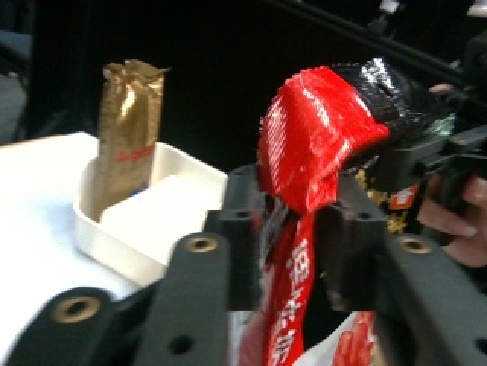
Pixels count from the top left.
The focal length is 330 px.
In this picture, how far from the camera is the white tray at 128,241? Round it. 30 cm
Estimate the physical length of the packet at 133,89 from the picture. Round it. 14 cm
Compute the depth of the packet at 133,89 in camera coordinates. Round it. 31 cm
